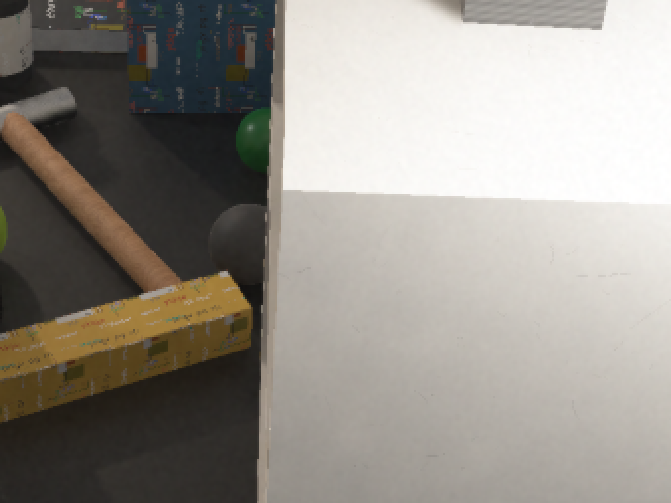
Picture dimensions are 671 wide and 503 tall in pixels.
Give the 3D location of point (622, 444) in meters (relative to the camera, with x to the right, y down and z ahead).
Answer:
(0.112, 0.075, 0.629)

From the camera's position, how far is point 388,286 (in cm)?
57.5

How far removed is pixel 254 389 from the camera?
110.4 centimetres

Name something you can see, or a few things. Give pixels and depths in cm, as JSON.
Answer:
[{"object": "ball", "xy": [240, 242], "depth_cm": 114.8}]

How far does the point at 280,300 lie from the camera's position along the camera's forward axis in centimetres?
57.8

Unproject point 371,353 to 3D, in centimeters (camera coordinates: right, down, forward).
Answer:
(1.3, 3.8, 59.6)

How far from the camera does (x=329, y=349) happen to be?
0.59 meters

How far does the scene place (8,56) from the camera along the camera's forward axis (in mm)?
1344

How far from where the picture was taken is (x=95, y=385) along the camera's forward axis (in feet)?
3.56

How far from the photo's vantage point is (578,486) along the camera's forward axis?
0.64 m

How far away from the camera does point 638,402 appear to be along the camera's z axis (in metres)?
0.61
